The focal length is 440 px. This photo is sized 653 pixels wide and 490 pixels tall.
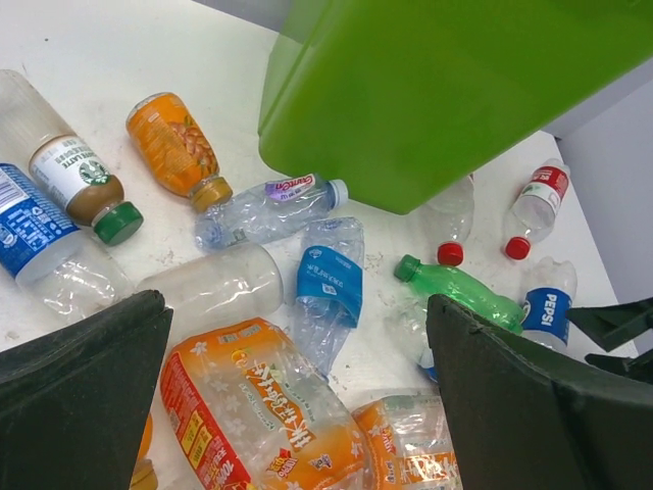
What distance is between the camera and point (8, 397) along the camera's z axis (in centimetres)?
6.9

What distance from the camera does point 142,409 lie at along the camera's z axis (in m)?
0.12

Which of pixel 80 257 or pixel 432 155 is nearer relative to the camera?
pixel 80 257

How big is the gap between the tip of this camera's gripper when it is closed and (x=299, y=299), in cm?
28.2

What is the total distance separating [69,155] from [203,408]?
0.24 metres

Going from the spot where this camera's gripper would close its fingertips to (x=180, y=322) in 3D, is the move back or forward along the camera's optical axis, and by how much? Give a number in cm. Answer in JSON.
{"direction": "forward", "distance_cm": 18.5}

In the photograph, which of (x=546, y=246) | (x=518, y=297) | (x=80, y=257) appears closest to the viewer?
(x=80, y=257)

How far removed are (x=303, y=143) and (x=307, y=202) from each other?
6.4cm

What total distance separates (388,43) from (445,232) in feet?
1.08

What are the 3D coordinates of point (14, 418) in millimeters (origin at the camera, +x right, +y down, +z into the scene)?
(-52, 29, 71)

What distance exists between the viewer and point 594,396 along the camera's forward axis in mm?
66

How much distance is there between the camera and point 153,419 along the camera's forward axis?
1.163 ft

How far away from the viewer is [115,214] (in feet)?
1.20

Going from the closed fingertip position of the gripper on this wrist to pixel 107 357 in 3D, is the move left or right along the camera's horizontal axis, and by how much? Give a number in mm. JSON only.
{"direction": "left", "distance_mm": 41}

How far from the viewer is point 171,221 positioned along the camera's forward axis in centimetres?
43.5

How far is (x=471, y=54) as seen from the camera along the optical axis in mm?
365

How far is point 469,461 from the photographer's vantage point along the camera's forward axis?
4.30 inches

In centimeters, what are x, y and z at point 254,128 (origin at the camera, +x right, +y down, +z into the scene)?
(-8.8, -14.3, 53.8)

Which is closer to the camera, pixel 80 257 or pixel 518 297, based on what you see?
pixel 80 257

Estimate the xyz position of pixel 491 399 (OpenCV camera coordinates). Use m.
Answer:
(0.036, 0.033, 0.096)

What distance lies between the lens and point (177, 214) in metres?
0.44

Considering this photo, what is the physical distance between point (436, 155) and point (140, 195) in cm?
31.2

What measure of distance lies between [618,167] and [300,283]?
0.74 m

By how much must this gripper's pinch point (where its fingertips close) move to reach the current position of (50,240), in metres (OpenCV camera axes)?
(-0.196, -0.022, 0.172)

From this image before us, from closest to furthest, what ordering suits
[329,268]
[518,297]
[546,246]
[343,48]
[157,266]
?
[343,48] < [157,266] < [329,268] < [518,297] < [546,246]

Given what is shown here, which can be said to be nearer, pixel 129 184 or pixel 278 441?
pixel 278 441

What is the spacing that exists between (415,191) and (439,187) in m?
0.03
